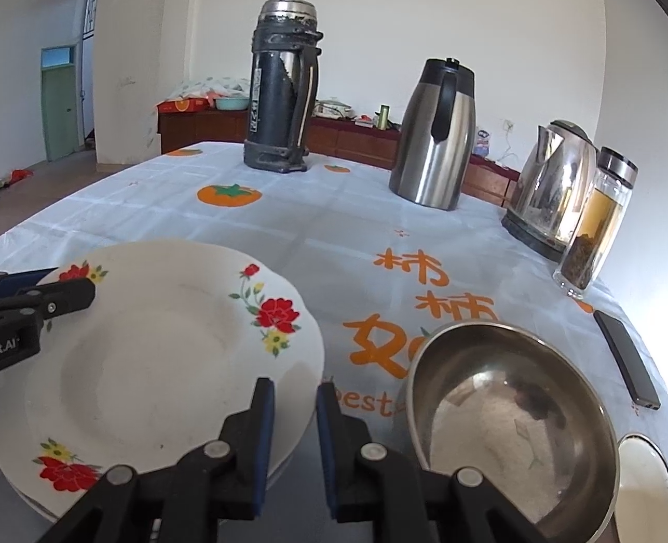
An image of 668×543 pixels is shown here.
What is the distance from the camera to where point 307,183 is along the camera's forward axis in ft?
1.65

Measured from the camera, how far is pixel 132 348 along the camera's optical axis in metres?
0.15

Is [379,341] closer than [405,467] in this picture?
No

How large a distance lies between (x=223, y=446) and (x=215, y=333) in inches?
4.18

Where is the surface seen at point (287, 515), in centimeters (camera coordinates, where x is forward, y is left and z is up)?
(10.7, 1.7, -10.5)

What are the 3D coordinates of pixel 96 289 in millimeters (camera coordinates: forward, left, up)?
(155, 144, -7)

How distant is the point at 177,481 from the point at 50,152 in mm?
6458

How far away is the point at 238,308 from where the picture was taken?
17.4cm

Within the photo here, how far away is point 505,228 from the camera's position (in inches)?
20.97

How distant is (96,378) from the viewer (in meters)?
0.13

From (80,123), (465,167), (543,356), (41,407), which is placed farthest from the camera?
(80,123)

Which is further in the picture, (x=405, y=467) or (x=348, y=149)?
(x=348, y=149)

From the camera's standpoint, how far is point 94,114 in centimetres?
277.0

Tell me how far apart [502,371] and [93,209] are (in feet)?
1.57

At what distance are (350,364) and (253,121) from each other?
0.48 meters

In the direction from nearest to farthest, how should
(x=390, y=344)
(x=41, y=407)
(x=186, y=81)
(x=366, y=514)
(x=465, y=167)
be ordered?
(x=366, y=514), (x=41, y=407), (x=390, y=344), (x=465, y=167), (x=186, y=81)

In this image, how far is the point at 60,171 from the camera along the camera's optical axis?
3.18m

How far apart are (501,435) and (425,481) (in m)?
0.09

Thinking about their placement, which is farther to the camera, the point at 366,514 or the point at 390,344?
the point at 390,344

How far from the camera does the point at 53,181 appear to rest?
9.269ft

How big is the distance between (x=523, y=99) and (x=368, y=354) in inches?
105.41

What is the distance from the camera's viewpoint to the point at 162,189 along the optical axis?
412mm

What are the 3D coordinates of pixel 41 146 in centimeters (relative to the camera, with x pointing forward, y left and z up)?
(346.8, 493.9, 246.6)
